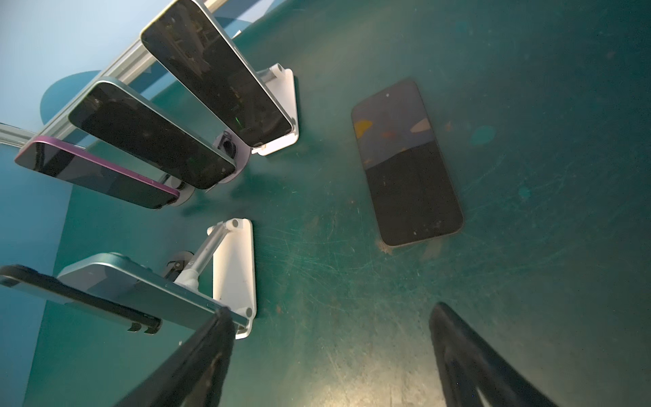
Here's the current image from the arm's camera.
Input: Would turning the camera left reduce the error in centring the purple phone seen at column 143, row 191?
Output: yes
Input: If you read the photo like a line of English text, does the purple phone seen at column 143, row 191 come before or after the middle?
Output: before
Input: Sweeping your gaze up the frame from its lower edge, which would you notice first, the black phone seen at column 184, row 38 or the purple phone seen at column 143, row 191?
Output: the purple phone
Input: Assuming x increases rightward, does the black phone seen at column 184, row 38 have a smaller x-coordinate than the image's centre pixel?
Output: yes
